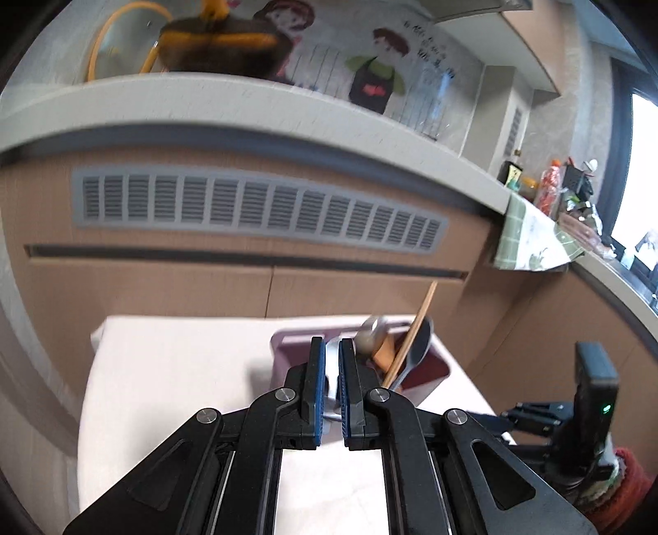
### From where this photo was taken, how far away is the surface at (135,190)? Roughly is fine.
22 cm.

### From where this photo was taken, how far away is the surface at (223,250)? Roughly is fine.
31 cm.

### From where this photo was taken, how far away is the surface at (144,294)? Roughly is fine.
30 cm.

### From where this photo was taken, how far away is the surface at (140,224)? Roughly is fine.
24 cm.

### From where this photo was taken, how far away is the surface at (466,429)? Roughly is fine.
6 cm.

### From where this photo was taken, how far away is the surface at (158,338)? Roughly is fine.
29 cm.

### Work out how far the surface at (187,146) is from the camera's viewpoint. Roughly is fine.
22 cm.

